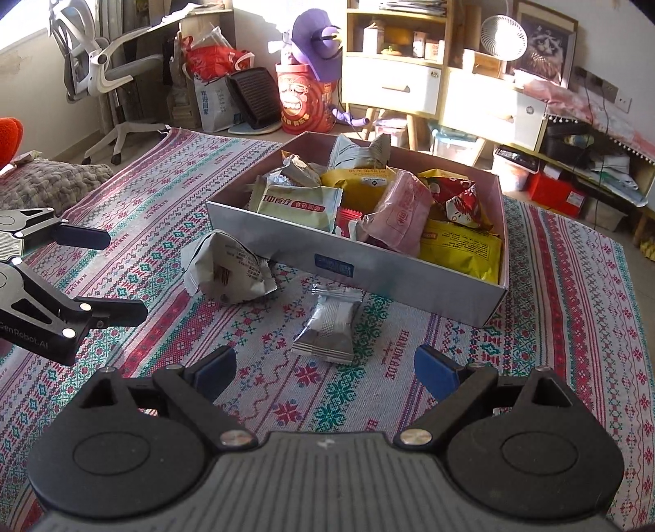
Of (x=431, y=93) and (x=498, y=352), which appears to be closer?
(x=498, y=352)

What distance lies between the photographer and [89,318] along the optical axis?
0.128 m

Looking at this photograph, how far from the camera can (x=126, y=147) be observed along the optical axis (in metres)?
1.363

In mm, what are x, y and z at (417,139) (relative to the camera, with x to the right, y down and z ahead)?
(377, -565, 1111)

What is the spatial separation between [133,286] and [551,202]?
4.193ft

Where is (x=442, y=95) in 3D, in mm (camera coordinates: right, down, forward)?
(418, -650, 886)

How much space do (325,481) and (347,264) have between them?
18.4 cm

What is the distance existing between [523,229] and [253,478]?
1.196 feet

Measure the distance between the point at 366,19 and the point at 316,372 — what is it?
4.095 ft

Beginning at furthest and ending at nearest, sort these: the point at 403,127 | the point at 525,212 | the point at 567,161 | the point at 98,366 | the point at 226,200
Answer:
the point at 403,127 > the point at 567,161 > the point at 525,212 > the point at 226,200 > the point at 98,366

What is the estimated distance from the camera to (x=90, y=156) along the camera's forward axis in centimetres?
131.1

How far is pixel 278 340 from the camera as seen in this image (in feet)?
0.669

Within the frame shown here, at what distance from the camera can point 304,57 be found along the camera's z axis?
0.996 m

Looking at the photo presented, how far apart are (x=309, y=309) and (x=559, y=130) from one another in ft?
3.606

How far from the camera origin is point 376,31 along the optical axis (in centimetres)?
83.1

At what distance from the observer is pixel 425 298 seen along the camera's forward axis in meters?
0.214

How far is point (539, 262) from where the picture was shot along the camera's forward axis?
0.264 m

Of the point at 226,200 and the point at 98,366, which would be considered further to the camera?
the point at 226,200

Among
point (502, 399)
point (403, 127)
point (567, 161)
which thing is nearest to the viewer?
point (502, 399)

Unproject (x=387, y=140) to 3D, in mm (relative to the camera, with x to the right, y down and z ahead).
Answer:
(71, -158, 319)

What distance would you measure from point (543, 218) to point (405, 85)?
864 mm

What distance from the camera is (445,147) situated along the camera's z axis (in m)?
1.059

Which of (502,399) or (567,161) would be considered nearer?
(502,399)
